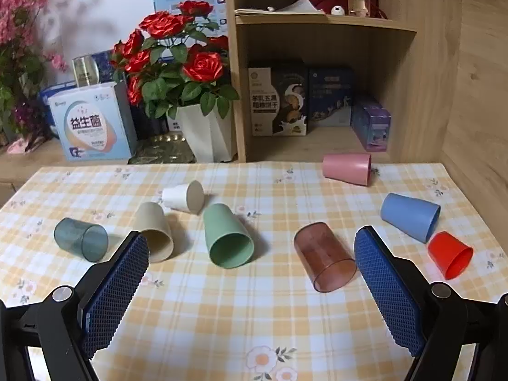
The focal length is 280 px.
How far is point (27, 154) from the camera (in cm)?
95.0
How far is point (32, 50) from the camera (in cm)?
91.2
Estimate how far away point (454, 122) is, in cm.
58.7
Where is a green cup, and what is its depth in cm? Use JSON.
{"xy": [224, 227], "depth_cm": 42.5}
